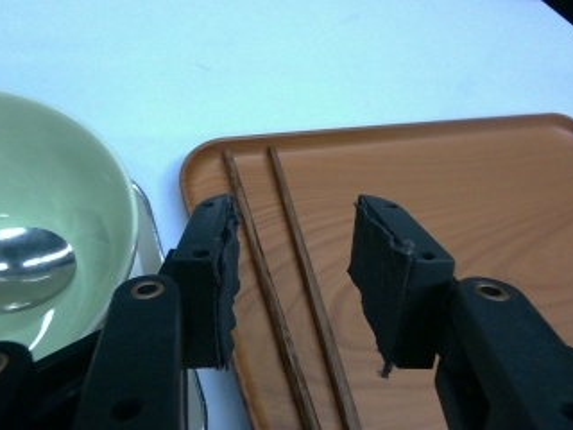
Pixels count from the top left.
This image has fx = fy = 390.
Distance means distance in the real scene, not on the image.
The distance of the point at [154, 140] from the point at [353, 56] is about 20.4 centimeters.
Of the point at [111, 174] and the point at [181, 172], nearest the camera position is the point at [111, 174].
In this photo, of the point at [230, 215] and the point at [154, 140], the one closer to the camera is the point at [230, 215].
The estimated depth of the point at [353, 56] from the camera is 34.4 centimeters.
From the look of it, the point at [255, 366] is 16.6 centimeters from the camera.
Looking through the camera, the point at [154, 68] is about 26.1 centimeters away.
The Euclidean distance from the point at [154, 68] to the point at [230, 215] measures 20.2 centimeters.
As the crow flies, the point at [181, 172] to the point at [255, 366] is 10.4 centimeters.
